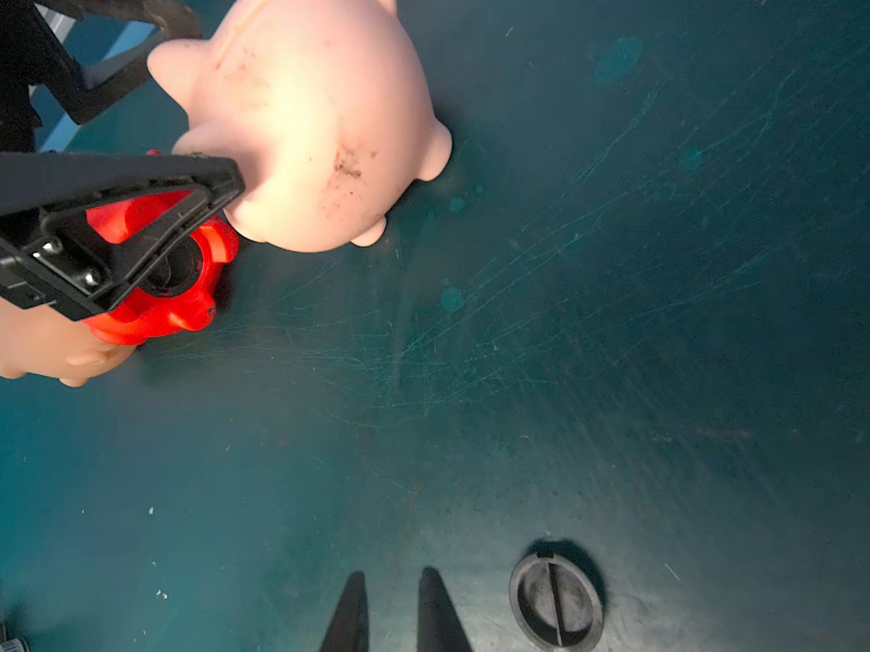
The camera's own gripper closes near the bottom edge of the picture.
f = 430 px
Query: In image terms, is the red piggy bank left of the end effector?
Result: yes
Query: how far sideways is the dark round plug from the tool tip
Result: About 2.8 inches right.
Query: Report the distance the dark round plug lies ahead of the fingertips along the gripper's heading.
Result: 2.0 inches from the fingertips.
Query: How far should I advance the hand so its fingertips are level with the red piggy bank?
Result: It's 8.8 inches.
